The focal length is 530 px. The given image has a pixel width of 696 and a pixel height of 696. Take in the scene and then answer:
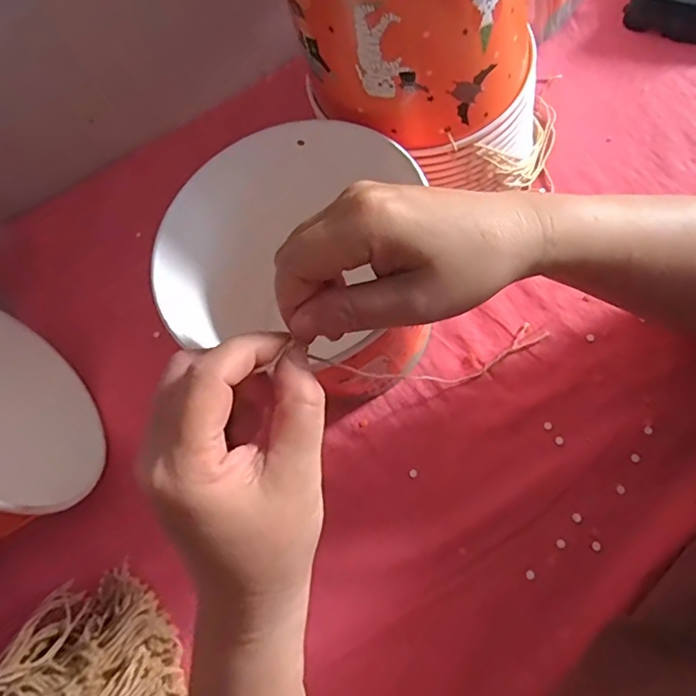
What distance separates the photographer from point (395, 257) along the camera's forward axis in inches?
8.25

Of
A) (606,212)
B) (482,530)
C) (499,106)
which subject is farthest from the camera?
(482,530)

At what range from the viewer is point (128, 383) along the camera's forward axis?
474 mm

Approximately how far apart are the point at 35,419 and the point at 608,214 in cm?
42.9

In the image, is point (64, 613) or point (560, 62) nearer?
point (64, 613)

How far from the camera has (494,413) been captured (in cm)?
37.2

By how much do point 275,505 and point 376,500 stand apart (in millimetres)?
169

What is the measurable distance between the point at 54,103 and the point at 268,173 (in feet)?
0.864

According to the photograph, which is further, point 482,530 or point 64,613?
point 64,613

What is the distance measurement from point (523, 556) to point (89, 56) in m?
0.524

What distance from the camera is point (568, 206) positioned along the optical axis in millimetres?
243

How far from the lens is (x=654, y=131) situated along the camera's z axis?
1.340 feet

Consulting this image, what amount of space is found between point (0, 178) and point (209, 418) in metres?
0.399

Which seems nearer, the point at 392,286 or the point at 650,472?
the point at 392,286

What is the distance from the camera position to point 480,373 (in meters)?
0.384

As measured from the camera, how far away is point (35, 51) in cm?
45.6

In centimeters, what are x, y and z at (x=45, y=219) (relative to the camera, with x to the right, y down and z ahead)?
(-26.6, -11.7, 50.2)

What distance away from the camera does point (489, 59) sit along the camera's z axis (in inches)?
11.20

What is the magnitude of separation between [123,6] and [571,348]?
1.529 feet

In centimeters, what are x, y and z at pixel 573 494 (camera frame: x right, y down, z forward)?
(14.8, 9.5, 34.6)

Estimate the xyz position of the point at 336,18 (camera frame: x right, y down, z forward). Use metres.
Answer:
(-0.006, -0.171, 0.263)

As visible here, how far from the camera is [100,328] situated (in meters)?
0.507

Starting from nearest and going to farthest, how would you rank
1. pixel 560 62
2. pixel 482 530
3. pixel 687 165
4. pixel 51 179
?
pixel 482 530
pixel 687 165
pixel 560 62
pixel 51 179
